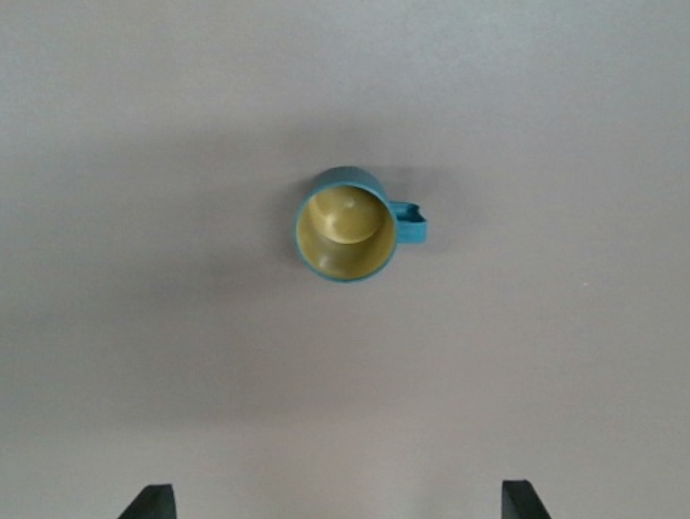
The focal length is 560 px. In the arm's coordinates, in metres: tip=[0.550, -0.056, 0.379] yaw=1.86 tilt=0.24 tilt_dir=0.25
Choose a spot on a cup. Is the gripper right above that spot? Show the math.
Cup: pixel (348, 231)
Spot straight below the gripper: (362, 214)
Error right in the image: about -0.013 m
Error up in the image: about -0.016 m
Image right, in the arm's axes = (cos(yaw), sin(yaw)) = (cos(1.86), sin(1.86)) = (-0.285, 0.958)
Image up, in the arm's axes = (-sin(yaw), cos(yaw)) = (-0.958, -0.285)
Move = error right * image right + error up * image up = -0.013 * (-0.285, 0.958) + (-0.016) * (-0.958, -0.285) = (0.019, -0.008) m
Goal = tip + move = (0.550, -0.056) + (0.019, -0.008) = (0.569, -0.064) m
Distance to move = sqrt(0.019^2 + (-0.008)^2) = 0.021 m
Lined up (within 0.02 m)? 0.021 >= 0.02, so no
